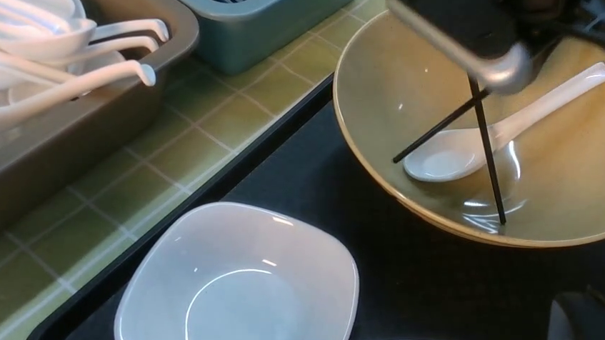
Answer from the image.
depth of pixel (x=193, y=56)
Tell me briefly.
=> It's about 531 millimetres away.
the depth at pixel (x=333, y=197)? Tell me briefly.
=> The camera is 445 millimetres from pixel (x=333, y=197).
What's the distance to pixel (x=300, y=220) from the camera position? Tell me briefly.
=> It's 433 millimetres away.
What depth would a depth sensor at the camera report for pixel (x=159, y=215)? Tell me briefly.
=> Looks like 436 millimetres.
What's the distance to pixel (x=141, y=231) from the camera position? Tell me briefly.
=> It's about 428 millimetres away.
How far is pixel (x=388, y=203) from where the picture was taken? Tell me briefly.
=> That's 443 millimetres.
